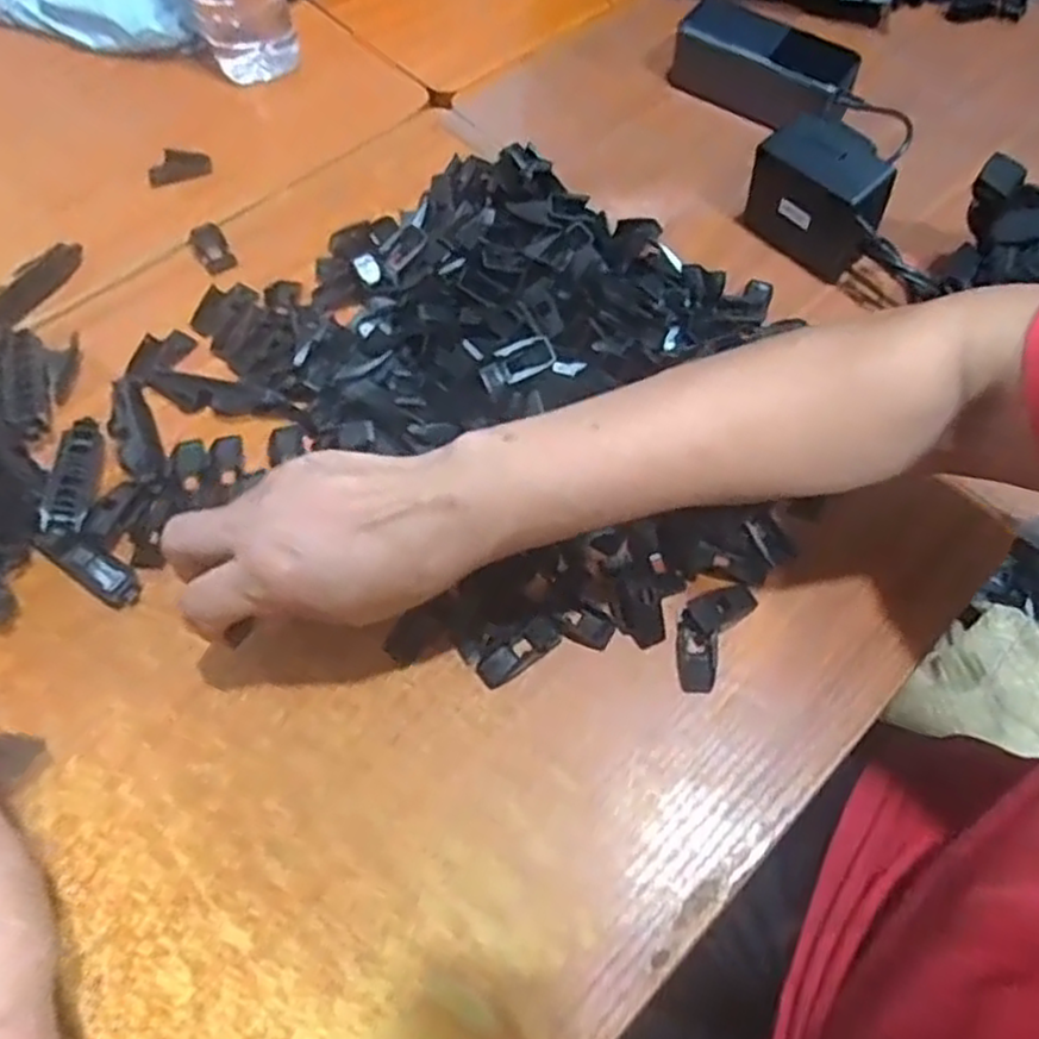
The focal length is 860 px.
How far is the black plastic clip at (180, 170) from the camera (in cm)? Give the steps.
Opposite edges: (148, 171), (212, 160)
Physical size ~ 4.4 cm
Apparent size = sqrt((212 - 148)**2 + (171 - 160)**2) = 65 px
Depth = focal length * physical size / apparent size = 860 * 4.4 / 65 = 58.2 cm
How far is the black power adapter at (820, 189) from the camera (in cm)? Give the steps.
Opposite edges: (756, 149), (876, 229)
Physical size ~ 9.3 cm
Apparent size = sqrt((876 - 756)**2 + (229 - 149)**2) = 144 px
Depth = focal length * physical size / apparent size = 860 * 9.3 / 144 = 55.5 cm
